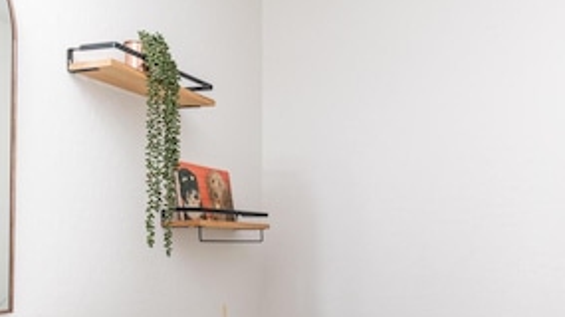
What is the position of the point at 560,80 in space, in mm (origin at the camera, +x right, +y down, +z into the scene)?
(986, -273, 1827)

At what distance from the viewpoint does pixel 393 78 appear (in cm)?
215

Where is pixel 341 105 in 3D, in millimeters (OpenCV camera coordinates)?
(259, -208, 2244)

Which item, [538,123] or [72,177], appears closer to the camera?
[72,177]

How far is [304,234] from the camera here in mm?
2239

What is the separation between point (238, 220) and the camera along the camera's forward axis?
6.67 ft

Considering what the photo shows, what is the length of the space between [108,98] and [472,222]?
130 centimetres

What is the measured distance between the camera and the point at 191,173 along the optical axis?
74.2 inches

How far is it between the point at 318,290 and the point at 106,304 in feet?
3.00

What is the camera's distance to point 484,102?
1953mm

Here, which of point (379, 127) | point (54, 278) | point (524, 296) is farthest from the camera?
point (379, 127)

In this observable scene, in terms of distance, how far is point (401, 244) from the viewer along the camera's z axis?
6.63 ft

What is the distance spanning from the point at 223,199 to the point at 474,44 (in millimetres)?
1109

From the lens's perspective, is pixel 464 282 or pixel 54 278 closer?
pixel 54 278

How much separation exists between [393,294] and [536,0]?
120 cm

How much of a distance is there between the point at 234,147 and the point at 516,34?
1.16 m

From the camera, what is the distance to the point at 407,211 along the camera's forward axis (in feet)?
6.66

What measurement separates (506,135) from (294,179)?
0.89m

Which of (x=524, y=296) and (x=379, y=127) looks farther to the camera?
(x=379, y=127)

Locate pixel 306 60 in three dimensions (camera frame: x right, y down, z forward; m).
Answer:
(0.12, -0.41, 2.37)

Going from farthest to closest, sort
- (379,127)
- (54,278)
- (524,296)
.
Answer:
(379,127) > (524,296) > (54,278)

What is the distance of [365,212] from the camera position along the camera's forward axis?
212cm

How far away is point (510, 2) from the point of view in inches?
77.3
